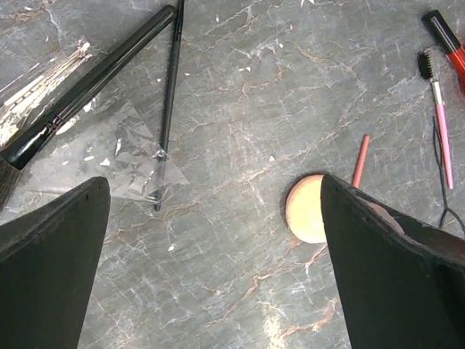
Operator: Relative to the dark red lip tube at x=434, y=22, is a rightward gripper move in the camera view a move away from or toward it?
Robot: Toward.
Operator: With sorted(objs, key=lambda o: o.x), would the dark red lip tube appear before or after a detection at the image's centre column?
Robot: After.
